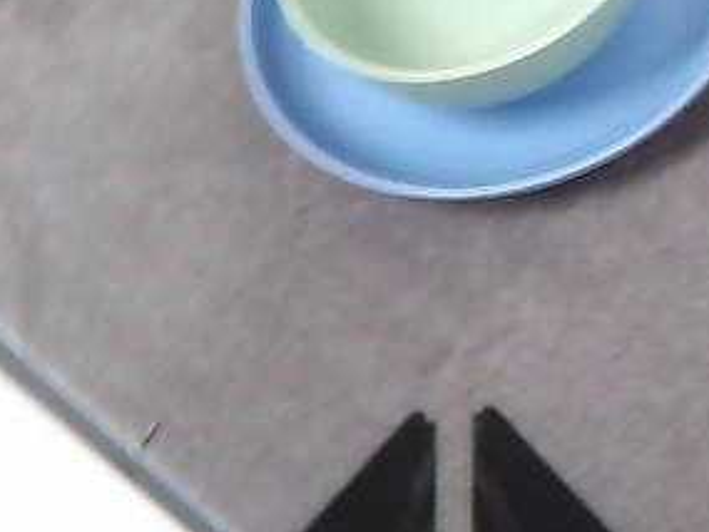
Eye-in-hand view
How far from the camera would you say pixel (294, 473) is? 37.3 centimetres.
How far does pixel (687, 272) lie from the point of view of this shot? The depth is 35.1 centimetres.
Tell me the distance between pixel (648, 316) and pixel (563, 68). Around 8.4 centimetres, point to point.
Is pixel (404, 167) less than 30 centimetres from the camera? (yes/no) No
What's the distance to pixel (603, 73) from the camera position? That's 39.1 centimetres.
